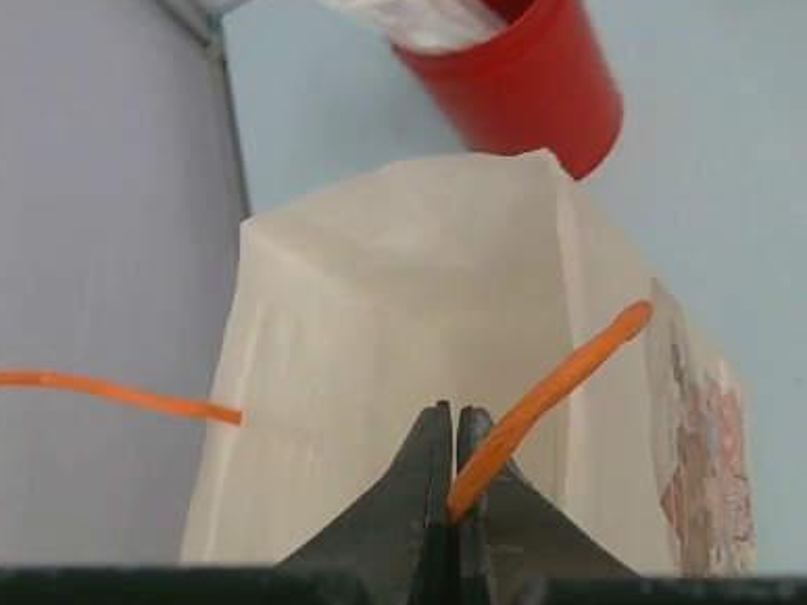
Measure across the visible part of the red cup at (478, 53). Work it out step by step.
Physical size ≈ 9.6 cm
Edge pixels: (418, 76), (584, 14)
Apparent size = √((584 - 418)² + (76 - 14)²) = 177 px
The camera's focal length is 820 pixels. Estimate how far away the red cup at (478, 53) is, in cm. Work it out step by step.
Depth = focal length · physical size / apparent size = 820 · 9.6 / 177 = 44.5 cm
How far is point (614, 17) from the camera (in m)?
0.565
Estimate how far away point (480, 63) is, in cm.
41.5
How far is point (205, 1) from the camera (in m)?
0.728
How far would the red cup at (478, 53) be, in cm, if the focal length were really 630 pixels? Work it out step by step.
Depth = focal length · physical size / apparent size = 630 · 9.6 / 177 = 34.2 cm
